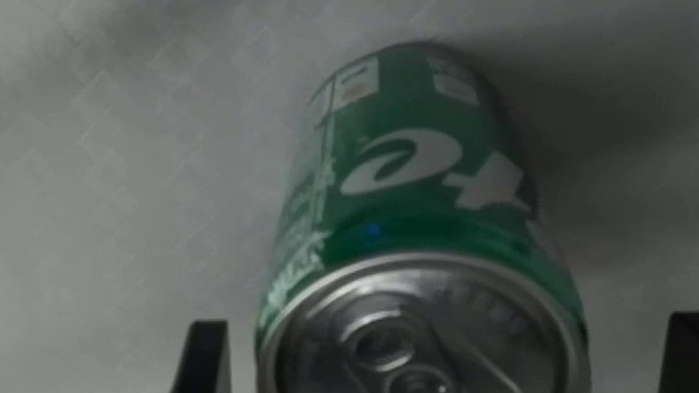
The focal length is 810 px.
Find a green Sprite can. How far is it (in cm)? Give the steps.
Location: (417, 334)
Edges: (267, 289), (561, 261)
Size in pixels = √((561 − 267)² + (289 − 261)²) = 295 px
Physical size ≈ 4.8 cm
Distance = focal length × physical size / size in pixels = 810 × 4.8 / 295 = 13.2 cm
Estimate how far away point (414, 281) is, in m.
0.123
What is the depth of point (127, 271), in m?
0.251
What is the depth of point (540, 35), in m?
0.206
